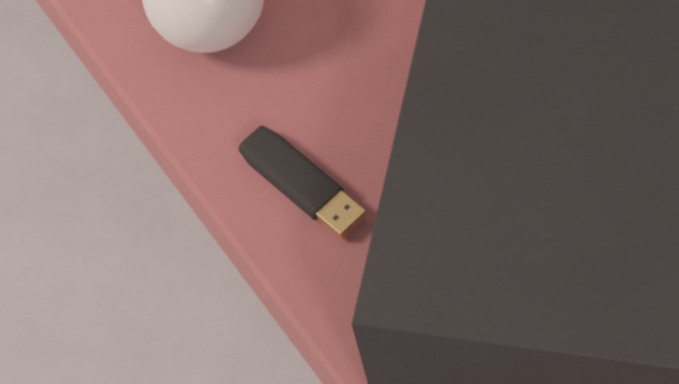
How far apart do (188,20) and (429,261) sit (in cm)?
14.2

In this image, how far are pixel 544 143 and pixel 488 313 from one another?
0.061 metres

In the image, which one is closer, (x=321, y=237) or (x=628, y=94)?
(x=628, y=94)

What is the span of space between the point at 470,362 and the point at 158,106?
17.1cm

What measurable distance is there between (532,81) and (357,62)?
0.099 m

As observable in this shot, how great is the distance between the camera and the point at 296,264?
0.807m

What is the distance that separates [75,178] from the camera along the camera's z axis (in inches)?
62.43

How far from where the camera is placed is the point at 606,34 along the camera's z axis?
0.766m

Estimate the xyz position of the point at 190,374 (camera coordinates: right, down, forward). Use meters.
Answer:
(-0.093, 0.114, 1.506)

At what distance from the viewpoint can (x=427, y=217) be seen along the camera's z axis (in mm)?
742

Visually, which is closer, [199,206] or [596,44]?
[596,44]

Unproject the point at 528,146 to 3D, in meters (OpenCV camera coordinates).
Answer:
(0.059, -0.014, 0.750)

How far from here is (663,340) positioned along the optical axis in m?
0.712

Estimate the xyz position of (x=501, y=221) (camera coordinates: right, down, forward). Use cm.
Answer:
(5.0, 0.9, 73.8)

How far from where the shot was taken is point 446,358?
0.736 m

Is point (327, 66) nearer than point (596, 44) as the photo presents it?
No

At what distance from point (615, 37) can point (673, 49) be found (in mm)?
19

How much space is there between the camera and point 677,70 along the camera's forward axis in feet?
2.481

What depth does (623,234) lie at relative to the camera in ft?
2.397

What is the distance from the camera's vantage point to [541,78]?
76.1cm

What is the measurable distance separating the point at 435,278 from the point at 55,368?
820mm
